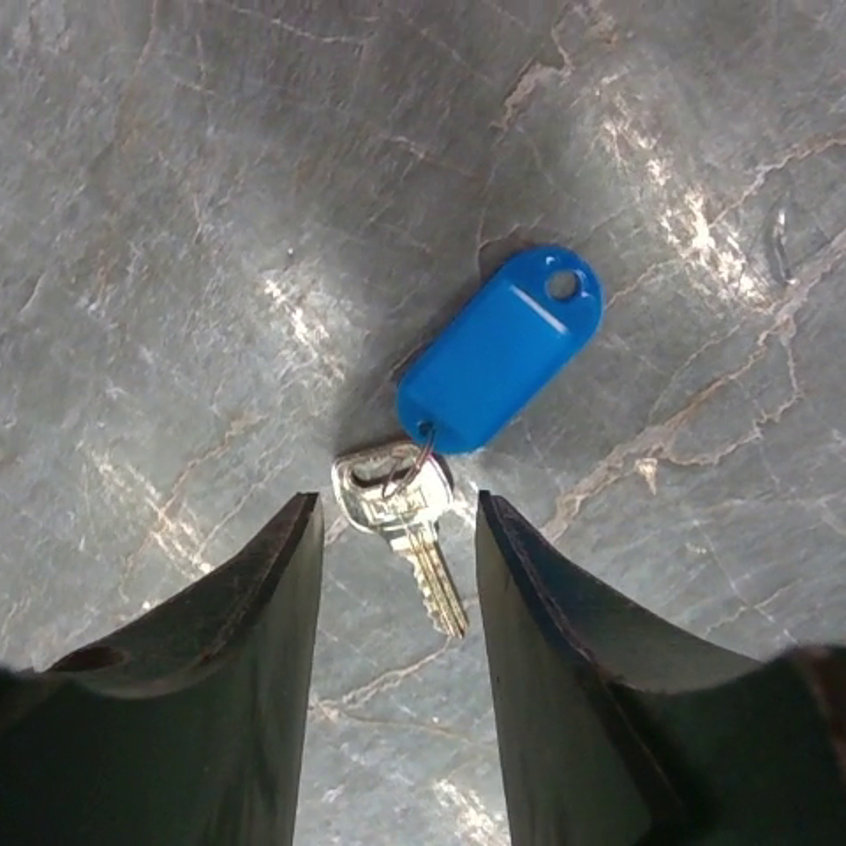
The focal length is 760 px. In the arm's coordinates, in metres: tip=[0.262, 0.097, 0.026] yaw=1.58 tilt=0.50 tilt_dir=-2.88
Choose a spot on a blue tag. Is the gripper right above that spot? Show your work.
Blue tag: at (524, 326)
Going straight down, the gripper lands at: (409, 478)
Error right in the image ≈ 0.022 m
Error up in the image ≈ 0.035 m
Image right, in the arm's axes = (cos(yaw), sin(yaw)) = (cos(1.58), sin(1.58)) = (-0.009, 1.000)
Image up, in the arm's axes = (-sin(yaw), cos(yaw)) = (-1.000, -0.009)
Move = error right · image right + error up · image up = 0.022 · (-0.009, 1.000) + 0.035 · (-1.000, -0.009) = (-0.035, 0.022) m
Goal = tip + move = (0.262, 0.097) + (-0.035, 0.022) = (0.227, 0.119) m
Length of the move = √((-0.035)² + 0.022²) = 0.041 m
Lined up (within 0.02 m)? 0.041 ≥ 0.02, so no
